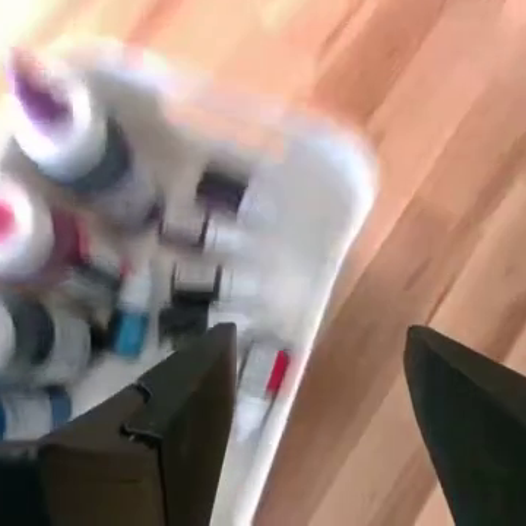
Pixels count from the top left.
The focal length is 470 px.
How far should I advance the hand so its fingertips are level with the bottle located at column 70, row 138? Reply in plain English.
The fingertips would draw level with the bottle located at column 70, row 138 after a forward move of 6 cm.

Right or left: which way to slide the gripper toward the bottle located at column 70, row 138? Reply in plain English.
With respect to the fingers, the bottle located at column 70, row 138 is located on the left.

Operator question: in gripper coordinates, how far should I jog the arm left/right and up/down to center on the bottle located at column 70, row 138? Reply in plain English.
In the end effector's frame, pointing the fingers straight at the bottle located at column 70, row 138 calls for a shift of 8 cm to the left and 4 cm up.

